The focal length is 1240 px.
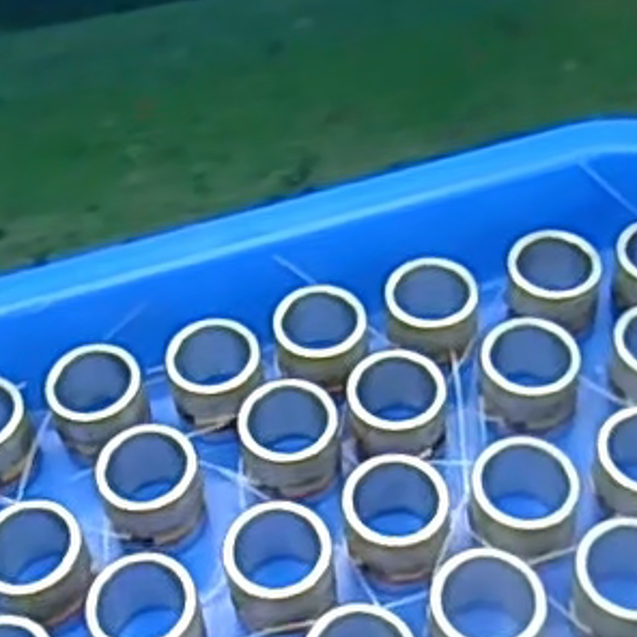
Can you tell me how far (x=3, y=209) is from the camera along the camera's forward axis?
0.428m

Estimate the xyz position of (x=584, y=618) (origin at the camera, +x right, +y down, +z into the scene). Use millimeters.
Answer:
(60, 67, 291)

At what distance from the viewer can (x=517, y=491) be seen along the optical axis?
0.320m

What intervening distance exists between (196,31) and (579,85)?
0.504 ft

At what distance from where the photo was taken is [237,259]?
346 mm

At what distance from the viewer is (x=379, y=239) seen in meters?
0.349

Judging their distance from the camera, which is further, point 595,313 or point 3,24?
point 3,24

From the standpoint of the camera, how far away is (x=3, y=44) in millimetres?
497

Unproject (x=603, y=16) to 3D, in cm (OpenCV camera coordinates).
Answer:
(11.0, -11.7, 47.4)

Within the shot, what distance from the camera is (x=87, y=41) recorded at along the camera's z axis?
0.492m

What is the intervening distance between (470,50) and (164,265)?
0.585 ft

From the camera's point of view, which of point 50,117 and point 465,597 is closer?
point 465,597

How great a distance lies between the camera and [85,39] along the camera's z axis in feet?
1.618

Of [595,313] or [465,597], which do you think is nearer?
[465,597]

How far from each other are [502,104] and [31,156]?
6.76 inches

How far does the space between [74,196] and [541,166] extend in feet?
0.545

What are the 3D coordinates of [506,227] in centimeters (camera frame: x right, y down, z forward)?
(5.3, -2.6, 34.9)

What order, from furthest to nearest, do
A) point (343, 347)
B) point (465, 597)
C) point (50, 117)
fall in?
point (50, 117)
point (343, 347)
point (465, 597)

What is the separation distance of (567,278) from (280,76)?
0.164 meters

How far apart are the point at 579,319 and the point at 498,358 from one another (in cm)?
3.1

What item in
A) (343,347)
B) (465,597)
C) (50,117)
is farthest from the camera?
(50,117)

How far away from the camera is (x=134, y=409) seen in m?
0.330

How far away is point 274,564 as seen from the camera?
1.017 ft
